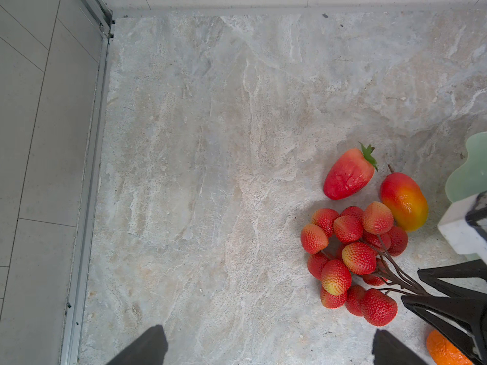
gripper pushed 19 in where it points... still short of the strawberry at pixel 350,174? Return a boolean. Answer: false
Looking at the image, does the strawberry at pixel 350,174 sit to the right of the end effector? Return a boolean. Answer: true
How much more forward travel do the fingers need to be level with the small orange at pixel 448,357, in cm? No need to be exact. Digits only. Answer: 11
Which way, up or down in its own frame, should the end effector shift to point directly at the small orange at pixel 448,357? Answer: down
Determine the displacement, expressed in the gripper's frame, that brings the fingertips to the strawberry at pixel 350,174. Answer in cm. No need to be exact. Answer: 11 to the right; 2 down; 23 forward
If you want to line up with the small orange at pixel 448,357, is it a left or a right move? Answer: right
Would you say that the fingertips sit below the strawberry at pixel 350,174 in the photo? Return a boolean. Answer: true
